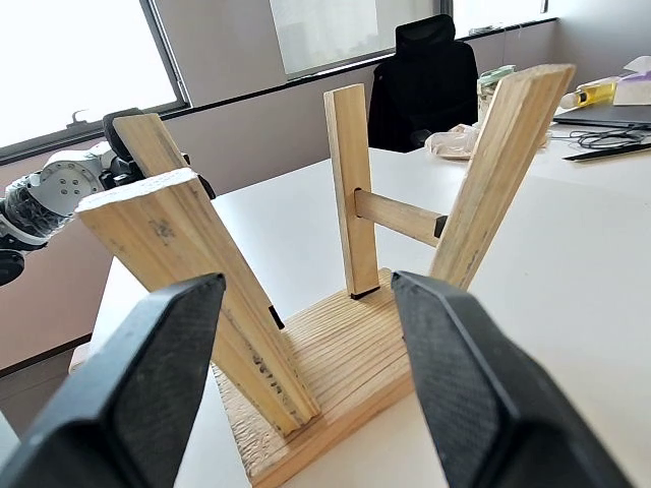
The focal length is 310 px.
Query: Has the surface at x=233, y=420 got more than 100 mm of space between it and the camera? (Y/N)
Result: Y.
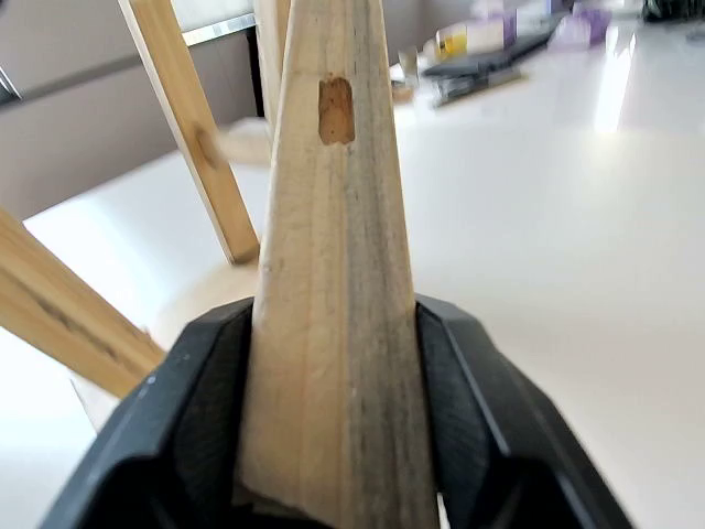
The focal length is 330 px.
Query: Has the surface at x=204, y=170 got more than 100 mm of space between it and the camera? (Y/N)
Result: Y.
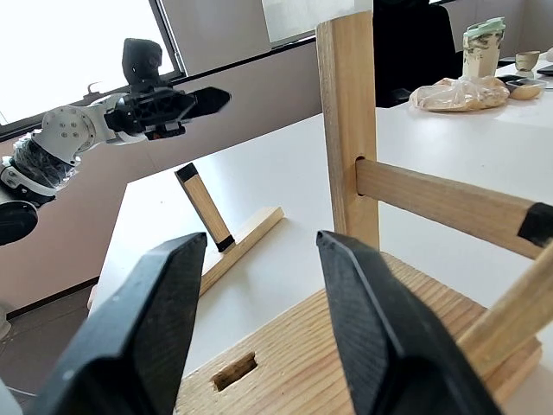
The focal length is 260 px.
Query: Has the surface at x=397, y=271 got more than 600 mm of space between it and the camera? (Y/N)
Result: N.
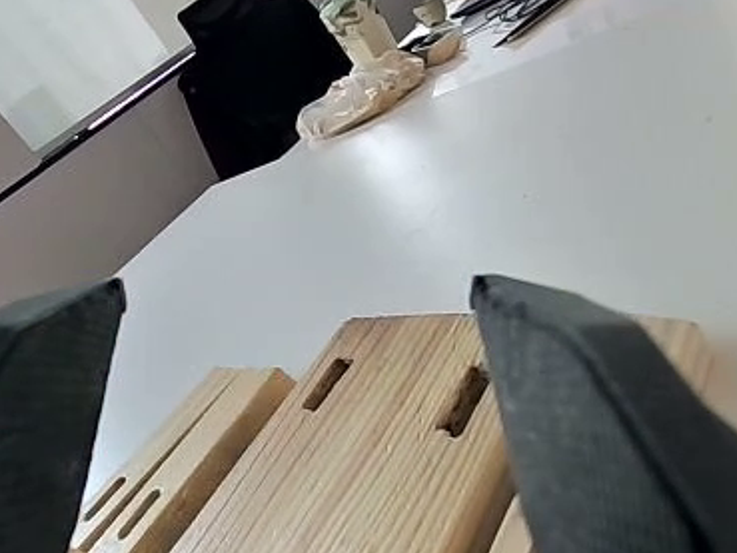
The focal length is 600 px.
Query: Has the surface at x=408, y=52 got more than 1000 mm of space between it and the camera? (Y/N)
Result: N.
